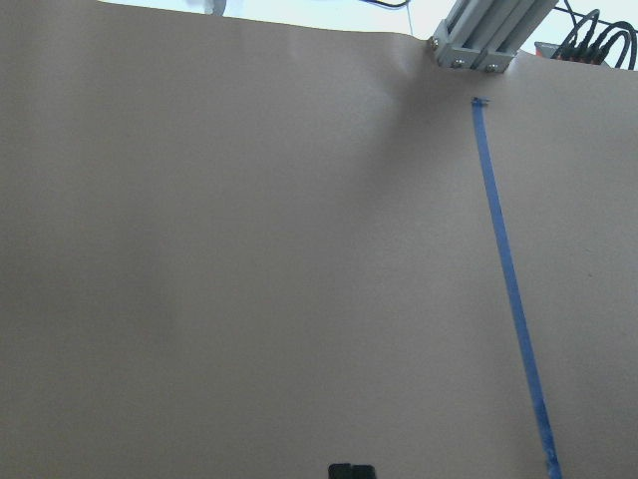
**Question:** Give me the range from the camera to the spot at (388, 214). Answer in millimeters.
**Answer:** 366 millimeters

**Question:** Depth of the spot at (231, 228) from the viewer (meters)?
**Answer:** 0.33 meters

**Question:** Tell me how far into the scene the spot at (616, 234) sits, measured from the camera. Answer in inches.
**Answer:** 16 inches

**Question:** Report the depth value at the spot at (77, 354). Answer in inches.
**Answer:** 11 inches

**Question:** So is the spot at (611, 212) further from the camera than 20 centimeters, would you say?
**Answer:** yep

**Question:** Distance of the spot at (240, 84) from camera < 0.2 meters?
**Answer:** nope

